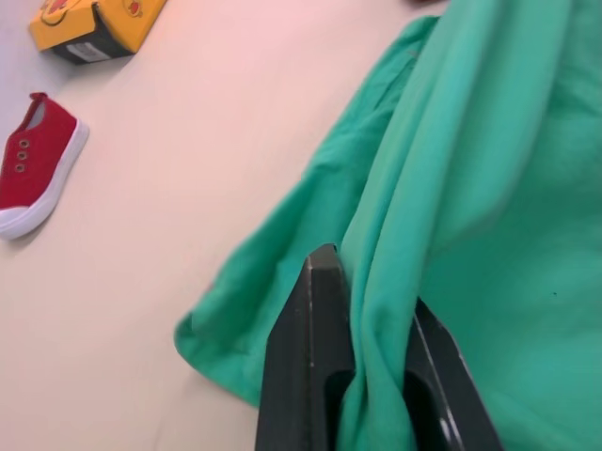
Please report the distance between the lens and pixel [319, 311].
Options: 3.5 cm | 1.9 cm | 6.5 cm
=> 6.5 cm
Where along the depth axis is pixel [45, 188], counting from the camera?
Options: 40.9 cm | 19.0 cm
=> 40.9 cm
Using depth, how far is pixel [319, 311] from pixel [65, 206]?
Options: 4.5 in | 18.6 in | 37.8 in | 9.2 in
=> 18.6 in
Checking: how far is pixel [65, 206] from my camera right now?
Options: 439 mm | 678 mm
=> 439 mm
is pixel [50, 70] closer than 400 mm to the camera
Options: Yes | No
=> No
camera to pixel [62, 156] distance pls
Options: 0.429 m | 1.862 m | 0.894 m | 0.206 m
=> 0.429 m
